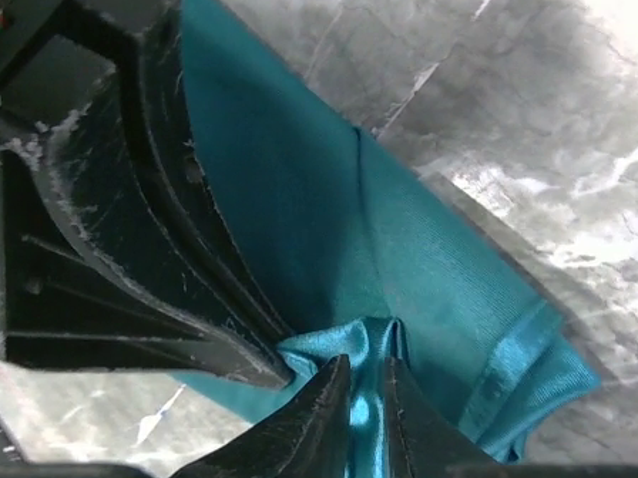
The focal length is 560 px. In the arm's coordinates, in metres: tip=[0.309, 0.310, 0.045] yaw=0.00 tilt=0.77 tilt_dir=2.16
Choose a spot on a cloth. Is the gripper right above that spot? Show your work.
Cloth: pixel (375, 271)
Spot straight below the gripper: (394, 352)
Offset right in the picture ≈ -0.008 m
Offset up in the picture ≈ 0.023 m
Picture right, in the arm's axes = (cos(yaw), sin(yaw)) = (cos(0.00), sin(0.00)) = (1.000, 0.000)
Picture up, in the arm's axes = (-sin(yaw), cos(yaw)) = (0.000, 1.000)
Move = offset right · picture right + offset up · picture up = -0.008 · (1.000, 0.000) + 0.023 · (0.000, 1.000) = (-0.008, 0.023) m
Target = tip + move = (0.309, 0.310) + (-0.008, 0.023) = (0.301, 0.333) m
Distance to move = √((-0.008)² + 0.023²) = 0.024 m
Lined up (within 0.02 m)? 0.024 ≥ 0.02, so no
